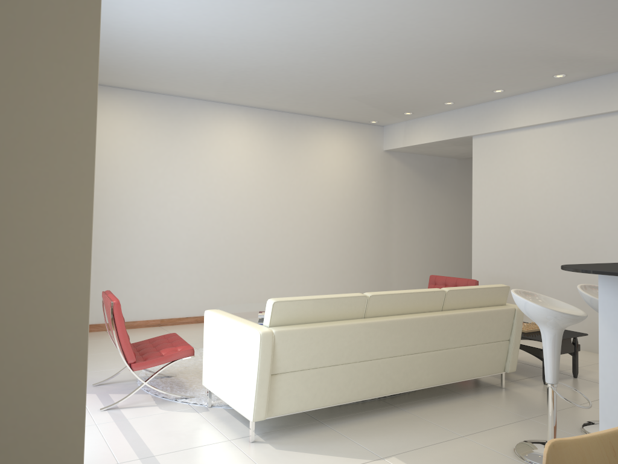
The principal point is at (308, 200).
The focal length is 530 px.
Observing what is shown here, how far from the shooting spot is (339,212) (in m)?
8.91

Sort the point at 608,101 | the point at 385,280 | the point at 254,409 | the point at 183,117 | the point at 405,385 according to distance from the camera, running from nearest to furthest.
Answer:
the point at 254,409 → the point at 405,385 → the point at 608,101 → the point at 183,117 → the point at 385,280

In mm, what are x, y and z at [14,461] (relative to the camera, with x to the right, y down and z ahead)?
(-712, 630, 1291)

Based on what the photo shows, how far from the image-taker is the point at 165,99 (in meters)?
7.42

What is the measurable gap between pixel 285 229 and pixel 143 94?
9.43 ft

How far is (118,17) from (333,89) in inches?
120

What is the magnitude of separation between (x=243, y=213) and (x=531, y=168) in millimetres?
4062

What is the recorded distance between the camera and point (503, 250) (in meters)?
7.31

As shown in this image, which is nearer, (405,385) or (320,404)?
(320,404)

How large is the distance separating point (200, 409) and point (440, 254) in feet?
22.7

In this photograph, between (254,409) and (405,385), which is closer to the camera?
(254,409)

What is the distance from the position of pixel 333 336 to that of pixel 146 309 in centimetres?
431

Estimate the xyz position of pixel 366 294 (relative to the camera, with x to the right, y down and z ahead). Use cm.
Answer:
(41, 68, 388)

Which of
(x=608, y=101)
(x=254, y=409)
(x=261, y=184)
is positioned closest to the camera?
(x=254, y=409)

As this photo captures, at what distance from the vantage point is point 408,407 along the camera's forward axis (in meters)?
4.18

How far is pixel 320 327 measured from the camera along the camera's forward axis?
3564mm

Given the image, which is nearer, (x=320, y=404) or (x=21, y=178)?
(x=21, y=178)

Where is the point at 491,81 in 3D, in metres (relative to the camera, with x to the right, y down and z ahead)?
(2.22, -1.44, 6.50)

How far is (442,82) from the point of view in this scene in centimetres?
657

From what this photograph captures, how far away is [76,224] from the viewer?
1380 mm

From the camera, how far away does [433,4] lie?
429 centimetres

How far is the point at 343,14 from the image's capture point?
14.9 ft

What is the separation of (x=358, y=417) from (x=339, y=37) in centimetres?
334
